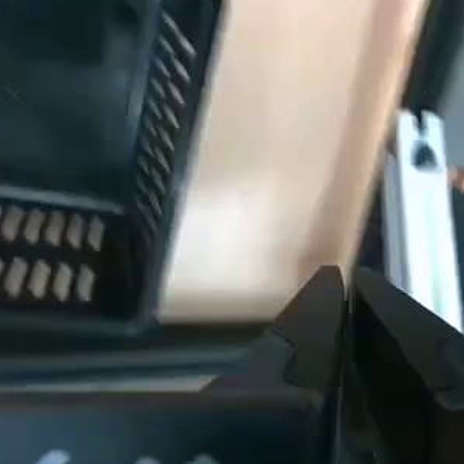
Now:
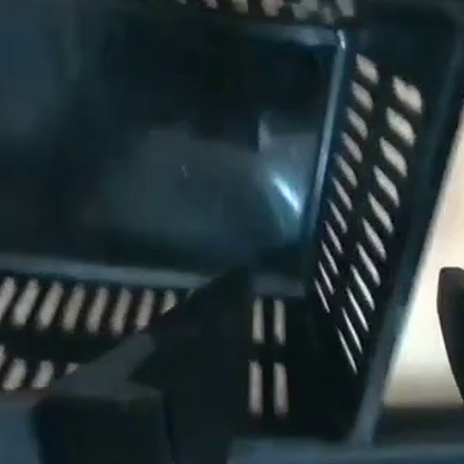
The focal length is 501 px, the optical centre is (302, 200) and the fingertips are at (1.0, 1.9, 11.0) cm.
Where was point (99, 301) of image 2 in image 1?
out of view
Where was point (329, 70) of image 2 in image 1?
[143, 19]
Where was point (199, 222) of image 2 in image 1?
[37, 146]
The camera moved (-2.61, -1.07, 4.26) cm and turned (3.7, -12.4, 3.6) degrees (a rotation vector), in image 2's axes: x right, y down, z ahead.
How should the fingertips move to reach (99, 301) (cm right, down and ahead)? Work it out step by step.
In image 1: out of view, so can't triangulate
Estimated depth ≈ 16.1 cm
Right of the camera = (x - centre x) · depth / focal length = (99 - 302) · 16.1 / 501 = -6.5 cm
Down from the camera = (y - centre y) · depth / focal length = (301 - 200) · 16.1 / 501 = 3.2 cm
From the fingertips = (right, down, depth) - fingertips = (-6.5, 3.2, 16.1) - (1.0, 1.9, 11.0) = (-7.5, 1.3, 5.1) cm
Between the fingers? no
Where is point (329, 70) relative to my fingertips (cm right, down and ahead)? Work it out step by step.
In image 1: (143, 19)
Lens distortion: small
With the camera's turn undone = (143, 19) rotated by (-3.7, 12.4, -3.6) degrees = (249, 68)
Disparity in x = 249 - 329 = -80 px
Pixels from centre = 249 - 302 = -53 px
Depth = (focal length · move right - pixels from centre · move ahead) / disparity = (501 · (-2.61) - (-53) · 4.26) / (-80) = (-1307.61 - (-225.78)) / (-80) = -1081.83 / (-80) = 13.5 cm
Right of the camera = (x - centre x) · depth / focal length = (329 - 302) · 13.5 / 501 = 0.7 cm
Down from the camera = (y - centre y) · depth / focal length = (70 - 200) · 13.5 / 501 = -3.5 cm
From the fingertips = (right, down, depth) - fingertips = (0.7, -3.5, 13.5) - (1.0, 1.9, 11.0) = (-0.3, -5.4, 2.5) cm
Between the fingers? no
